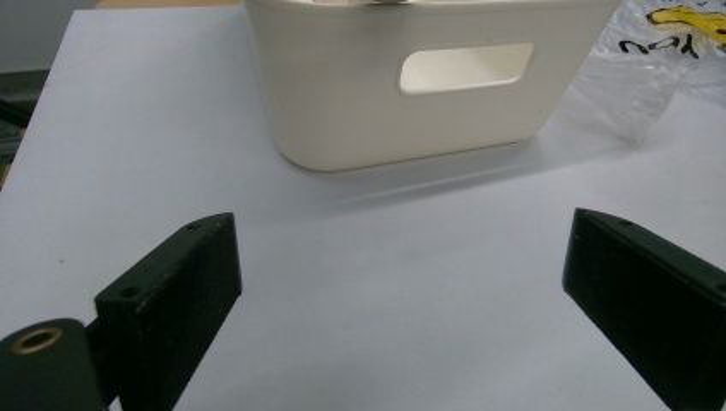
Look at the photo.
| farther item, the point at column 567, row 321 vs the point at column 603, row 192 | The point at column 603, row 192. |
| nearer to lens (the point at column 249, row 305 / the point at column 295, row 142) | The point at column 249, row 305. |
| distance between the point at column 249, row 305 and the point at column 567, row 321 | 14.1 centimetres. |
